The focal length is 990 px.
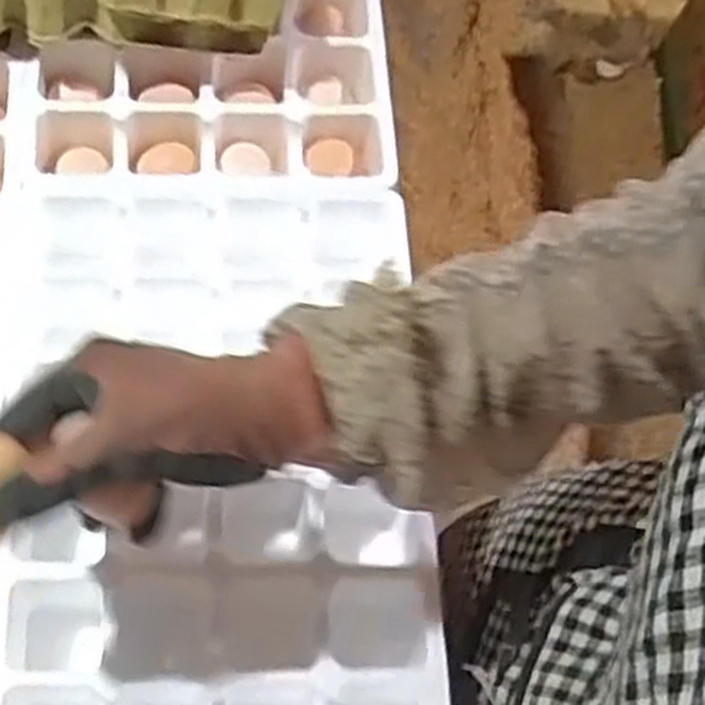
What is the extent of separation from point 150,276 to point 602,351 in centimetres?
35.0

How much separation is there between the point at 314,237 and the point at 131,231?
0.120 meters

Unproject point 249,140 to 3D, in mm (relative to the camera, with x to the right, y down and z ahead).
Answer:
(-74, -145, 701)

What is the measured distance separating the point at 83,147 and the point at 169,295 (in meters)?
0.116

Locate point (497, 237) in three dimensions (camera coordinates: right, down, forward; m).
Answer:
(0.264, -0.210, 1.976)

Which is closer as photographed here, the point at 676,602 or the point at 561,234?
the point at 676,602

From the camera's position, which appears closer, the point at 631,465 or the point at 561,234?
the point at 561,234

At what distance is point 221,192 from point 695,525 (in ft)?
1.380

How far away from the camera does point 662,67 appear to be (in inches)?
85.88

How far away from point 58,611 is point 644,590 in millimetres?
367

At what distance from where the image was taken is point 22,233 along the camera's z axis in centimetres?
63.7

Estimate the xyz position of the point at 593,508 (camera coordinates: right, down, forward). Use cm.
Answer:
(13.3, 8.9, 57.8)

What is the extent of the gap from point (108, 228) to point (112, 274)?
0.033m

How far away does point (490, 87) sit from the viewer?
2196 mm

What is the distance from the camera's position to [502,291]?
0.418 m

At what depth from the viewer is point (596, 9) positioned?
8.354ft

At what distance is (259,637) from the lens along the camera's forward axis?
21.15 inches

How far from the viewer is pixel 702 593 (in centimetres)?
28.0

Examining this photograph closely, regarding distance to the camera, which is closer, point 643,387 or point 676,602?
point 676,602

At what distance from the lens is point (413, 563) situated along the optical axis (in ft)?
1.848

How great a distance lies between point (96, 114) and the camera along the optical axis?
671 mm

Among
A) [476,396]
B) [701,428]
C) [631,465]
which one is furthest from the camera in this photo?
[631,465]

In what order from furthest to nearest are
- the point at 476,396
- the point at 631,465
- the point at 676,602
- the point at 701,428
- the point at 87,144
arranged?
1. the point at 87,144
2. the point at 631,465
3. the point at 476,396
4. the point at 701,428
5. the point at 676,602
